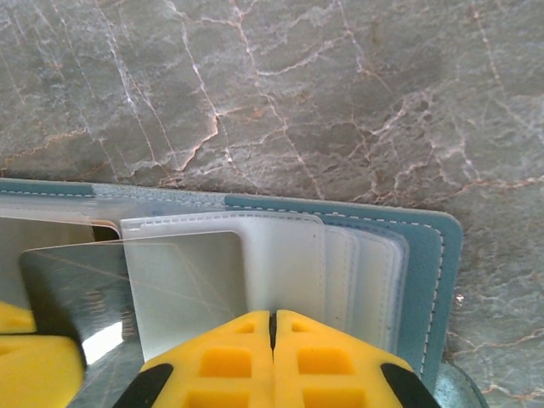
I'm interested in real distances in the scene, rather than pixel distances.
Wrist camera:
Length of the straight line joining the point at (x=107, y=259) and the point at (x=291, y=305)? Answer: About 55 mm
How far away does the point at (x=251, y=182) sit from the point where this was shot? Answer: About 88 mm
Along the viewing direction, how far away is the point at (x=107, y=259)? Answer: About 96 mm
